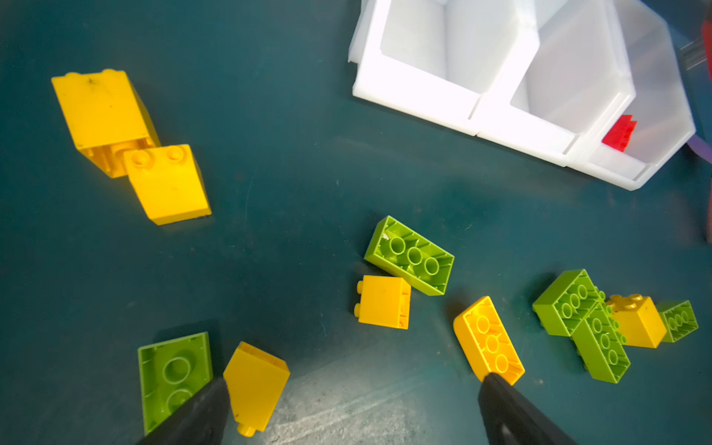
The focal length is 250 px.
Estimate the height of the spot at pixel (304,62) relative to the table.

about 0.0 in

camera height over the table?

about 7.1 in

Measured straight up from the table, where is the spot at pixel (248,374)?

about 1.1 in

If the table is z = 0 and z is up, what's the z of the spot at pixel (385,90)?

about 1.3 in

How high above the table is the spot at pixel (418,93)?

about 1.4 in

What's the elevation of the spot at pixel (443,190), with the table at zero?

about 0.0 in

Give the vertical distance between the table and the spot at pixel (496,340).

about 0.8 in

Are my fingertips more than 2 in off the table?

yes

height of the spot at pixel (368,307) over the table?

about 0.7 in

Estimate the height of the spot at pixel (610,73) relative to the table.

about 2.9 in

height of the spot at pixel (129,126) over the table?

about 1.2 in

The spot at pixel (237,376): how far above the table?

about 1.1 in

